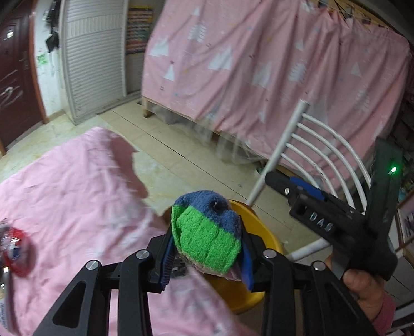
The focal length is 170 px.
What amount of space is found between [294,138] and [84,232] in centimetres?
51.4

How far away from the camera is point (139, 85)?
2036 millimetres

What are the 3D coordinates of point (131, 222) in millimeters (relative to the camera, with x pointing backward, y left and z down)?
(-176, 88, 62)

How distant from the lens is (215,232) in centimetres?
8.5

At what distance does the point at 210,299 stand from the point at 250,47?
1259 mm

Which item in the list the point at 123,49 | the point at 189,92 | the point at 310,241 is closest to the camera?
the point at 310,241

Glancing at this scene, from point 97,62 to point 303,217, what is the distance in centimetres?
209.7

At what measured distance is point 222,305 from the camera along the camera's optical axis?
0.438 feet

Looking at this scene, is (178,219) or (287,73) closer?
(178,219)

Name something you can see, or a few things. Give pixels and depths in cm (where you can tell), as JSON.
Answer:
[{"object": "green-and-blue fuzzy wad", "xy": [207, 235], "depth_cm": 8.5}, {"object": "yellow bin", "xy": [263, 232]}]

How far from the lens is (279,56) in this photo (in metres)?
0.87

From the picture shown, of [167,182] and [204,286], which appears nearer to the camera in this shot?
[204,286]

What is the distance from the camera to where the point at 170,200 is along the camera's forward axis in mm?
1079

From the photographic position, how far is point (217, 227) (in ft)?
0.28

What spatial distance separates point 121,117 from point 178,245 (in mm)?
1958

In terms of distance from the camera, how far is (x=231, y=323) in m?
0.12

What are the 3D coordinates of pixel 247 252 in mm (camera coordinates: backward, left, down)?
(-76, -20, 42)

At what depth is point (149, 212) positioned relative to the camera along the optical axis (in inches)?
8.14
